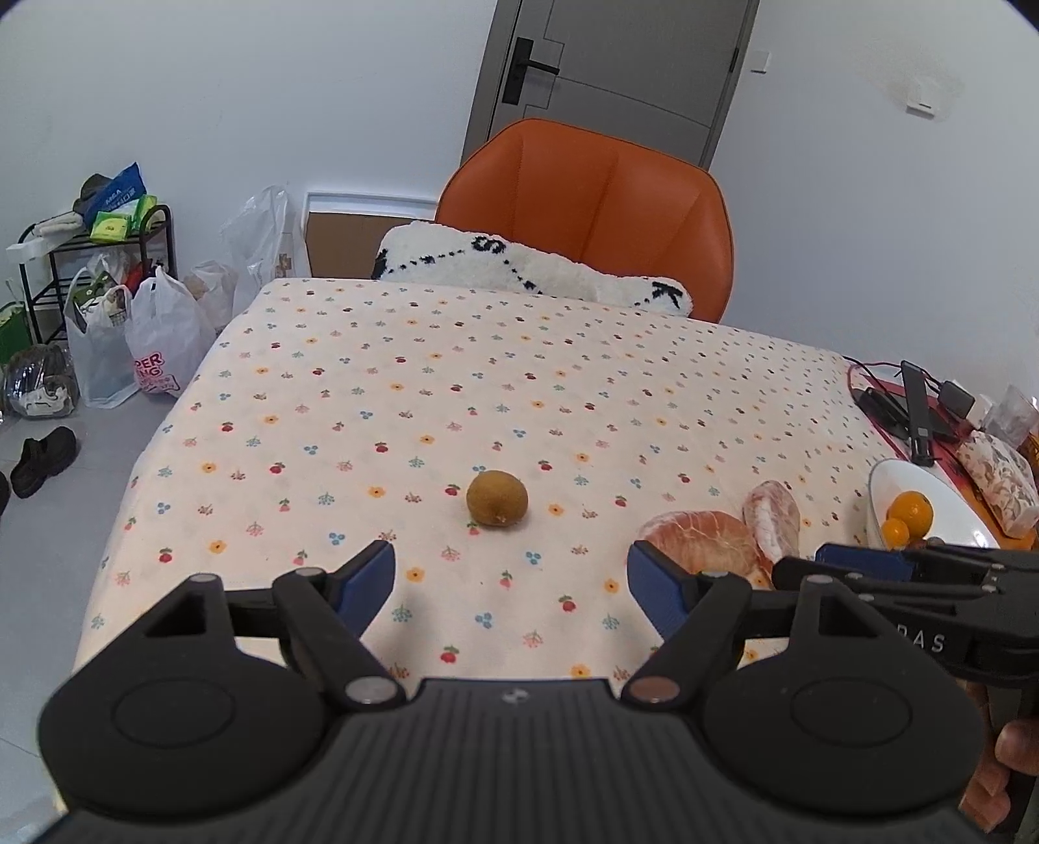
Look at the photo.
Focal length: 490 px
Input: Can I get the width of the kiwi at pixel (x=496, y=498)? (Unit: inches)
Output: 1.1 in
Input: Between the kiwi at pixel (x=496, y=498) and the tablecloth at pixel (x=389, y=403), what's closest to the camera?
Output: the kiwi
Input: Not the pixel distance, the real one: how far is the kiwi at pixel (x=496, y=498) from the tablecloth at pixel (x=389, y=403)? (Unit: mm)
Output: 103 mm
